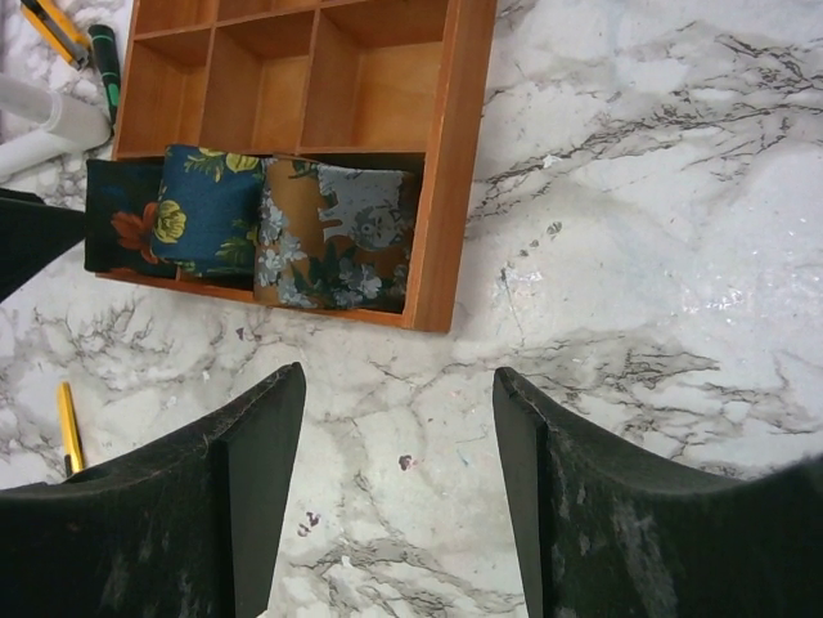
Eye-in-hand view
For alignment with the yellow marker at (72, 447), what lateral step should the arm take? (in centimetres)
28.6 left
Is the closest approach of the TCP's axis to the wooden tray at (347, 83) within 2 centimetres?
no
Where along the depth axis is the wooden tray, counting from the camera? (in centimetres) Number only.
31.2
Is the yellow marker at (72, 447) beyond where the jaws end up after a 20 centimetres advance along their pointing direction?
no
